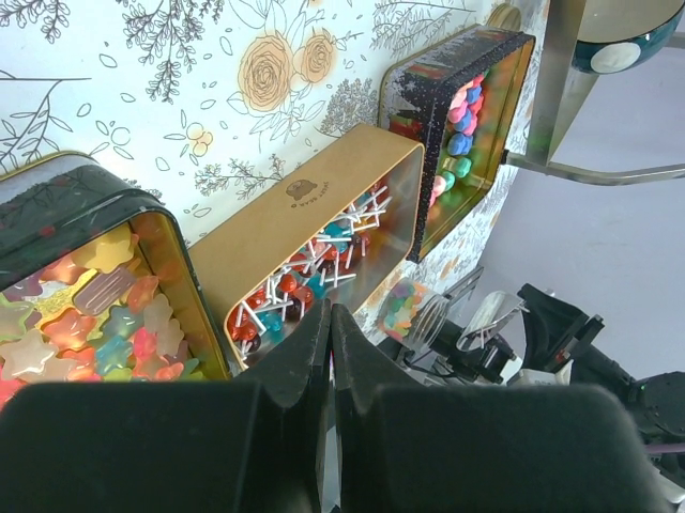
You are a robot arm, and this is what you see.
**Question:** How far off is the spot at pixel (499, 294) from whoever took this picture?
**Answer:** I'd estimate 568 millimetres.

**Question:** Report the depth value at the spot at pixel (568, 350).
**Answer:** Roughly 481 millimetres from the viewpoint.

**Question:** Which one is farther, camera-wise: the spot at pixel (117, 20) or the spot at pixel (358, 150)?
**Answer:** The spot at pixel (358, 150) is the farther one.

